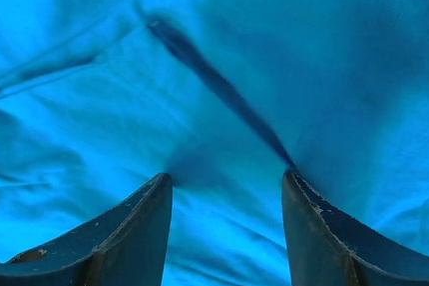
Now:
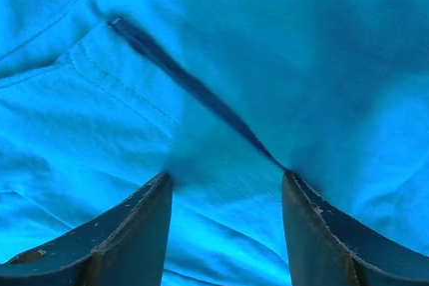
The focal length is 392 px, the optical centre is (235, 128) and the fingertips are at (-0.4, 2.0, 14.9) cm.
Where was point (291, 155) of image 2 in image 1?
[315, 162]
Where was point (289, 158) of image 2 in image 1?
[313, 165]
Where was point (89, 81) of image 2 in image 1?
[124, 80]
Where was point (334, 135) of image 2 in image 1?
[360, 143]
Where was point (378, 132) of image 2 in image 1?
[407, 142]
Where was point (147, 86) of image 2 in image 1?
[178, 88]
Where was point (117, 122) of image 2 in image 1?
[147, 122]
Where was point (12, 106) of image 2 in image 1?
[49, 103]
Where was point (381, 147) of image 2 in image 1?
[409, 157]
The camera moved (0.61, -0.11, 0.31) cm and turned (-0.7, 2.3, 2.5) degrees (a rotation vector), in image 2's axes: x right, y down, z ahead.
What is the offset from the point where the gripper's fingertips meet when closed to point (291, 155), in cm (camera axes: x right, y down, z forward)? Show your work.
Match in image 1: (315, 162)
Lens distortion: small
With the camera's turn undone = (315, 162) rotated by (0.7, -2.3, -2.5) degrees = (300, 154)
Parallax in x = 300 − 291 = 9 px, too small to triangulate
Depth by eye ≈ 14.3 cm
Right of the camera = (x − centre x) × depth / focal length = (291 − 235) × 14.3 / 392 = 2.0 cm
Down from the camera = (y − centre y) × depth / focal length = (155 − 128) × 14.3 / 392 = 1.0 cm
Offset = (right, down, depth) − fingertips = (2.0, 1.0, 14.3) − (-0.4, 2.0, 14.9) = (2.4, -1.0, -0.6) cm
Is that point where the fingertips would close? maybe
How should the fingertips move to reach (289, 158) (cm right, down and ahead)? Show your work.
Match in image 1: (313, 165)
Lens distortion: small
With the camera's turn undone = (313, 165) rotated by (0.7, -2.3, -2.5) degrees = (298, 157)
Parallax in x = 298 − 289 = 9 px, too small to triangulate
Depth by eye ≈ 14.3 cm
Right of the camera = (x − centre x) × depth / focal length = (289 − 235) × 14.3 / 392 = 2.0 cm
Down from the camera = (y − centre y) × depth / focal length = (158 − 128) × 14.3 / 392 = 1.1 cm
Offset = (right, down, depth) − fingertips = (2.0, 1.1, 14.3) − (-0.4, 2.0, 14.9) = (2.4, -0.9, -0.6) cm
Is that point where the fingertips would close? maybe
